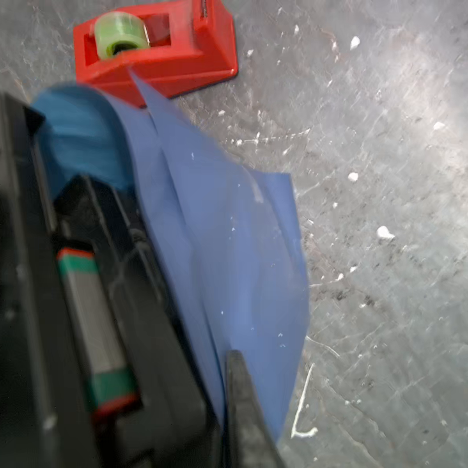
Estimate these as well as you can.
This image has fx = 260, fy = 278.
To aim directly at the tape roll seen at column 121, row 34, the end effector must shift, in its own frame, up.
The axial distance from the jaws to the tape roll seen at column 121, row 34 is 8.4 inches.
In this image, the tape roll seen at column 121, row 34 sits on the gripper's left.
